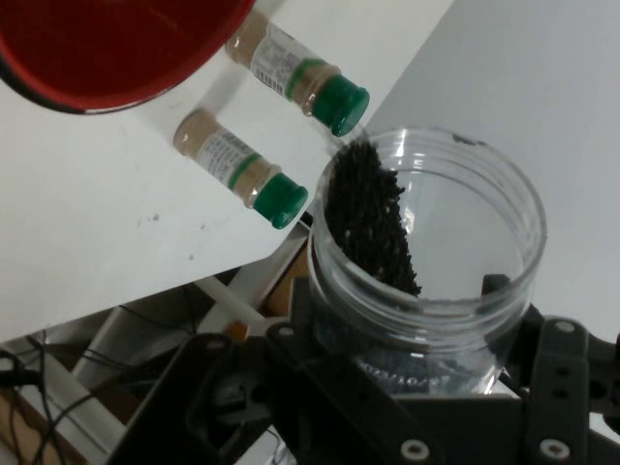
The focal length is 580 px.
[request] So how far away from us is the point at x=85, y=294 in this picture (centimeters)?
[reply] 47.6 cm
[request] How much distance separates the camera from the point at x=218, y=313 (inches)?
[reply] 50.8 in
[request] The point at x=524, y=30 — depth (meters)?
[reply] 0.885 m
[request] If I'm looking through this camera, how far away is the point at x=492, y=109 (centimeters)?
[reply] 92.9 cm
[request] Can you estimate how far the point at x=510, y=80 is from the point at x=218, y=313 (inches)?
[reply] 29.9 in
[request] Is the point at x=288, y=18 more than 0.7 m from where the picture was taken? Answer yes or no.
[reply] no
